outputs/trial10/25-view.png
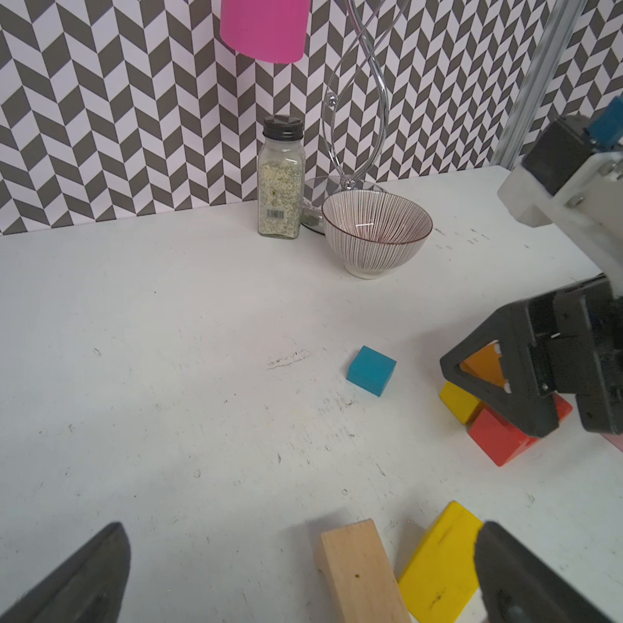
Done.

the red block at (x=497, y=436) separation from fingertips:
19.8 centimeters
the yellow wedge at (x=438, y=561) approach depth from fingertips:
5.0 centimeters
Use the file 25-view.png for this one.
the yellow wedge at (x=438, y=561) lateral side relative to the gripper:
right
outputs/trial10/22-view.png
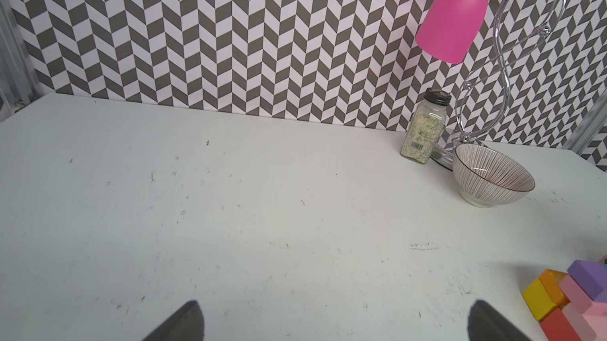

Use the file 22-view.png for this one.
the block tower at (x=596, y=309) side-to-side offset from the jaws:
right 23.3 centimeters
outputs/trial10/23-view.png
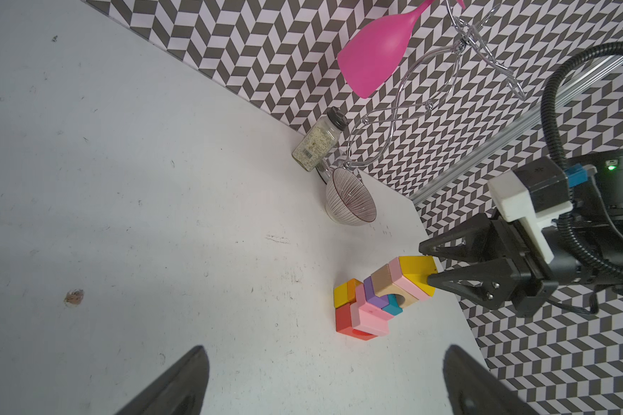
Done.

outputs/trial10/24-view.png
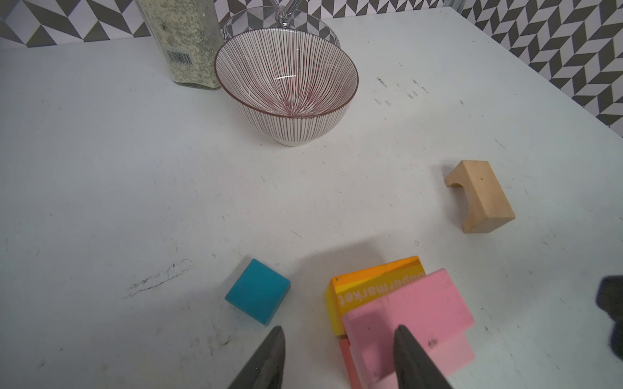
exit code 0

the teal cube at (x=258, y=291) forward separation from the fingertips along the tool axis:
4.4 centimeters
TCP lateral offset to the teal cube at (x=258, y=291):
left 5.0 centimeters
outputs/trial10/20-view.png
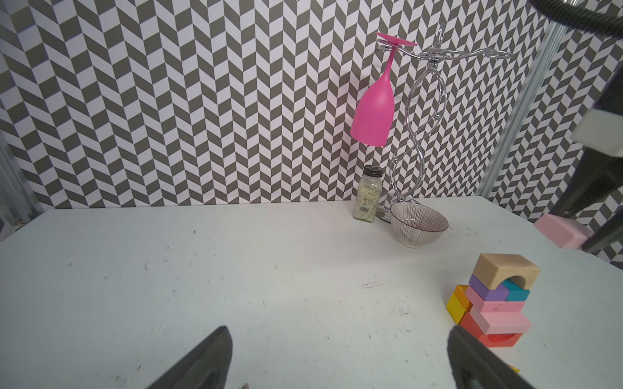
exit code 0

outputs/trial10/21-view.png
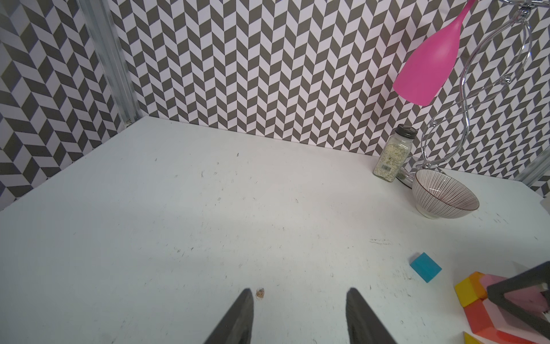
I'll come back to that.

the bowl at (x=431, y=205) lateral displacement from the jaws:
right 25.0 centimeters
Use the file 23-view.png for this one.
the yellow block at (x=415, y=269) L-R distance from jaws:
right 11.7 centimeters
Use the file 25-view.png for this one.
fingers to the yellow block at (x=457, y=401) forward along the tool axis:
15.3 centimeters
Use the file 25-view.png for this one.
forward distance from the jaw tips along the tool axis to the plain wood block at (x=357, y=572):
4.1 centimeters
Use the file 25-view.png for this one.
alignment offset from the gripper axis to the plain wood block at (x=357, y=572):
right 2.9 centimeters and down 7.7 centimeters
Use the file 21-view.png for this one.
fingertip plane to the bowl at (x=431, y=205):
24.0 centimeters
